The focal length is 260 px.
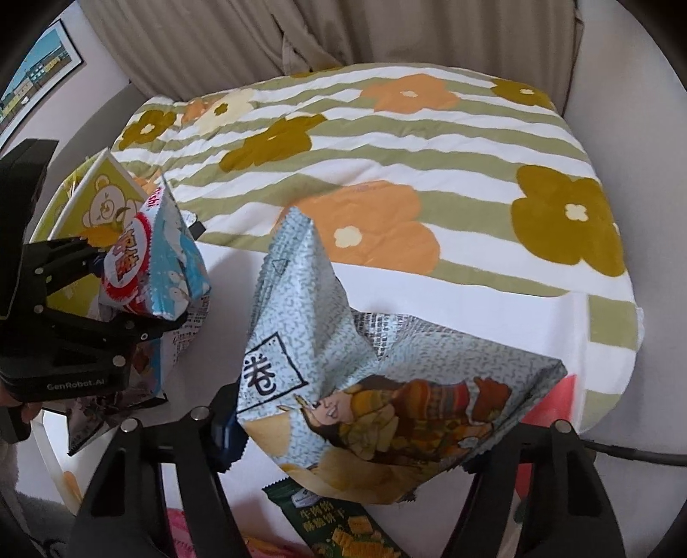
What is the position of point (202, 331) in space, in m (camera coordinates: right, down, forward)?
(-0.112, 0.032, 0.185)

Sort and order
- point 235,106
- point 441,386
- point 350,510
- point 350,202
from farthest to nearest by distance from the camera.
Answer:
point 235,106, point 350,202, point 350,510, point 441,386

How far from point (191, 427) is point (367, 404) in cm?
6.1

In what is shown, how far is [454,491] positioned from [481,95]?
0.896m

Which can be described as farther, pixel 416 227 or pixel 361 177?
pixel 361 177

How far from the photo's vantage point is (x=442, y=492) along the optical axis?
10.7 centimetres

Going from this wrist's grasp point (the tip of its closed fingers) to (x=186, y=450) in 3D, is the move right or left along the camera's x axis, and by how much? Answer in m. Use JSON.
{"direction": "left", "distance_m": 0.050}

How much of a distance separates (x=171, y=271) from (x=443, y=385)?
0.426ft

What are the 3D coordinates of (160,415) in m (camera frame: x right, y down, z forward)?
(-0.152, 0.102, 0.160)

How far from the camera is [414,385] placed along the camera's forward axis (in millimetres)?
63

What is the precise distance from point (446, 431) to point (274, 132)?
765mm

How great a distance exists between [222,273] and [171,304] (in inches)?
4.23

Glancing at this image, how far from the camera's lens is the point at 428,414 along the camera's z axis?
61mm

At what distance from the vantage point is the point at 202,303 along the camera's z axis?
15.6 cm

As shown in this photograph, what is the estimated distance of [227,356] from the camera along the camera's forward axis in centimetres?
17.2

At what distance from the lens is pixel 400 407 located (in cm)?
6.2

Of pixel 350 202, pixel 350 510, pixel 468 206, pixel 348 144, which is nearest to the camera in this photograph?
pixel 350 510

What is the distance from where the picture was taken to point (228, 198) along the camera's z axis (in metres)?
0.529

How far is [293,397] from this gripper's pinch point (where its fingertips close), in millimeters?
59

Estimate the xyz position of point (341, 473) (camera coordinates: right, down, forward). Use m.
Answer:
(-0.001, 0.058, 0.069)

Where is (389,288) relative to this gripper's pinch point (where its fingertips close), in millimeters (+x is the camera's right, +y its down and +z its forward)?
(28, -39, 41)

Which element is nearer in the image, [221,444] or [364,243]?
[221,444]

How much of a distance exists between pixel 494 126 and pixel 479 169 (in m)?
0.208

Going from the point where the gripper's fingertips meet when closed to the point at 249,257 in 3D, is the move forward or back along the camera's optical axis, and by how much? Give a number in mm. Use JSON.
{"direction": "forward", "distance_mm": 82}

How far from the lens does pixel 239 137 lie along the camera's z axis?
26.84 inches

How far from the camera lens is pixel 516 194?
15.05 inches

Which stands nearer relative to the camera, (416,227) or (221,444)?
(221,444)
